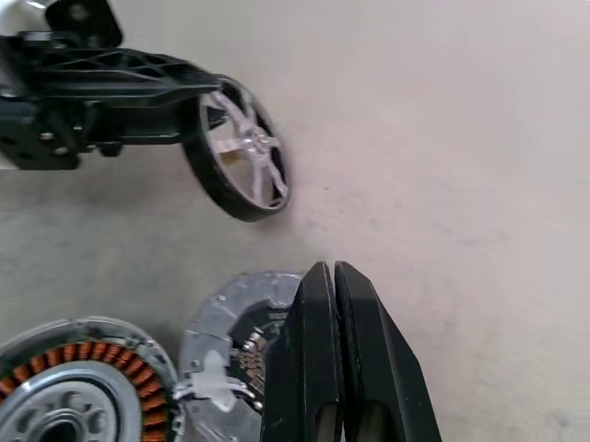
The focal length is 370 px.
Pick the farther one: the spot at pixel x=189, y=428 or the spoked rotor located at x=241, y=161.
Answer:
the spoked rotor located at x=241, y=161
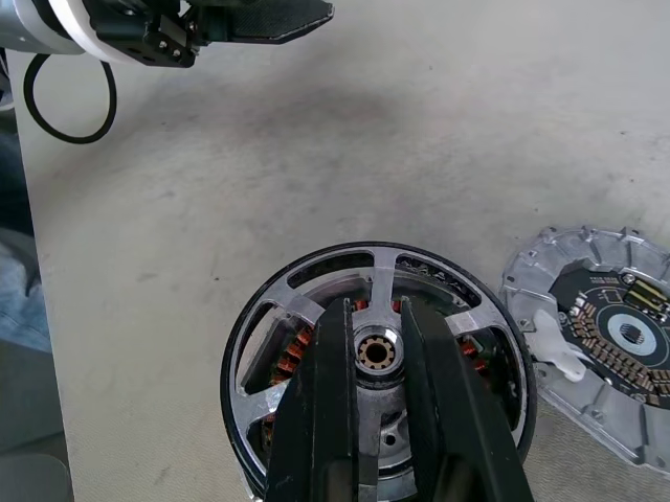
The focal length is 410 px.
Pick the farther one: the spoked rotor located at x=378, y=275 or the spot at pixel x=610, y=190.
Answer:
the spot at pixel x=610, y=190
